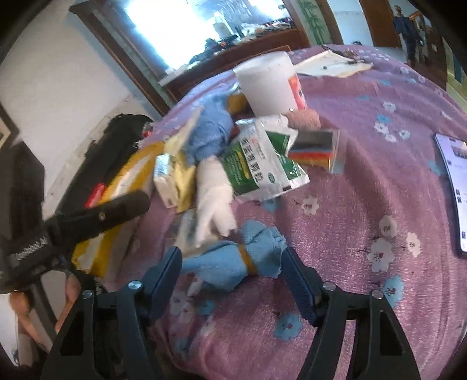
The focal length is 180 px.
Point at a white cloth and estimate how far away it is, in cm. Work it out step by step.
Location: (214, 197)
Endpoints: (196, 201), (231, 201)
Span in the image = 231 - 196 = 35 px
Physical span ≈ 3.3 cm
Depth = focal length * physical span / span in the image = 180 * 3.3 / 35 = 17.0 cm
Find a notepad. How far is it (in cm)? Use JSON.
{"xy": [312, 66], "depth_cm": 34.1}
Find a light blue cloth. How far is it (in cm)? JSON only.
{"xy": [208, 140], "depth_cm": 21.1}
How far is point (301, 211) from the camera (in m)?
0.16
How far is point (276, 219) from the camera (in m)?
0.17
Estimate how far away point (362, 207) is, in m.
0.13
